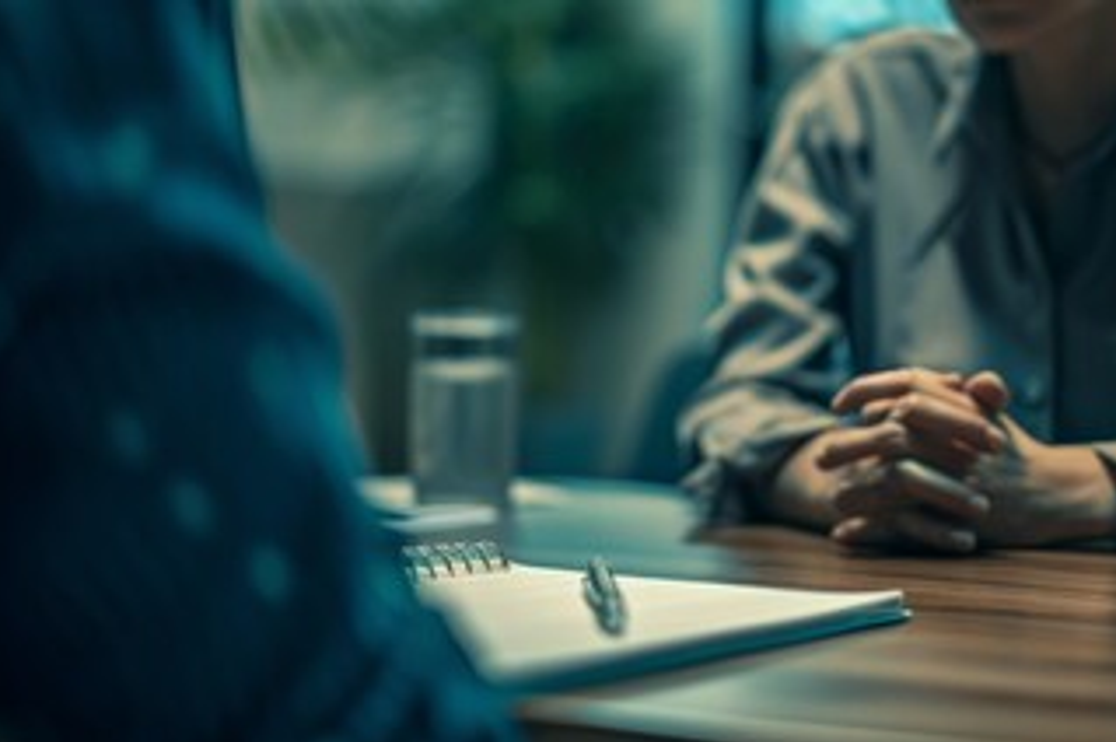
Q: So how far is the spiral notebook at (652, 617) from the glass of water at (463, 407)?
A: 70 cm
Q: Looking at the picture, what's the actual width of the glass of water at (463, 407)?
A: 7 cm
Q: How long does the glass of water at (463, 407) measure from end to end?
A: 12 cm
